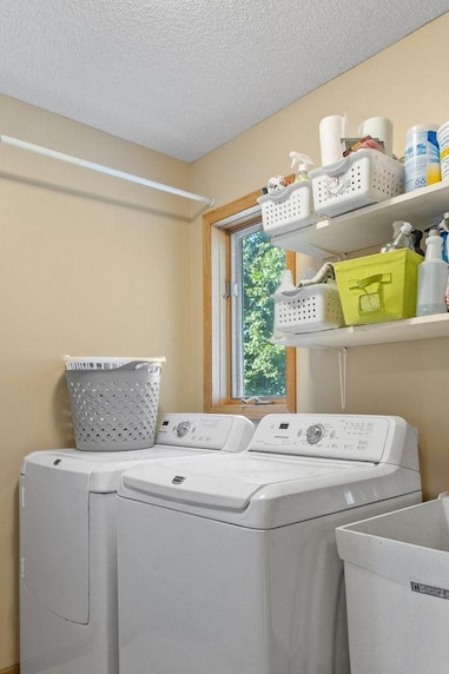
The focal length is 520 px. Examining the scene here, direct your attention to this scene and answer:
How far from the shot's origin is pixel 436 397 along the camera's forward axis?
67.5 inches

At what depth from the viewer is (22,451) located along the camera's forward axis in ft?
7.56

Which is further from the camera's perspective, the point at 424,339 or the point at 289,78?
the point at 289,78

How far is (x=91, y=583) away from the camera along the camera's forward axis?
1.63 metres

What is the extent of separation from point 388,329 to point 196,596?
96 cm

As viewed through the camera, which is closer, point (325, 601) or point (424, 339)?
point (325, 601)

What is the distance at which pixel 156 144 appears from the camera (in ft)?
9.42

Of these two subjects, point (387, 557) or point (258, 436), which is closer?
point (387, 557)

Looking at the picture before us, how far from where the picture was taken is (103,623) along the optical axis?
1.58 metres

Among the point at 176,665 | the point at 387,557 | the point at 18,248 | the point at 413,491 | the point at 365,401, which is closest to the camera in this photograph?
the point at 387,557

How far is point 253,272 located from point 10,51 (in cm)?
132

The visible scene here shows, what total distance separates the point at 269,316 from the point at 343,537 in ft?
5.04

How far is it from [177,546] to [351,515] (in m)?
0.46

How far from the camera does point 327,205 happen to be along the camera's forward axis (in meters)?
1.68

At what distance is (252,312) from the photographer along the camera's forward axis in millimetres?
2745

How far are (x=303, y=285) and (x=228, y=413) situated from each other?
1.01m

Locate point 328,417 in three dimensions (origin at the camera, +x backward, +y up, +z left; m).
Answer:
(-1.79, -0.29, -0.37)

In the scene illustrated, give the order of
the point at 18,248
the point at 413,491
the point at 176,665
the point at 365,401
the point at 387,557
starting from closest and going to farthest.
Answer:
the point at 387,557 → the point at 176,665 → the point at 413,491 → the point at 365,401 → the point at 18,248

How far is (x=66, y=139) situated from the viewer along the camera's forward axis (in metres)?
2.62

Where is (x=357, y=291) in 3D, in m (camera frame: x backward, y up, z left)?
(-1.65, 0.14, -0.43)

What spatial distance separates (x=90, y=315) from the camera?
2569mm

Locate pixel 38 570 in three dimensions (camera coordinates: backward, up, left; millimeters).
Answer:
(-1966, -891, 697)

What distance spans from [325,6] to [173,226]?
4.39ft
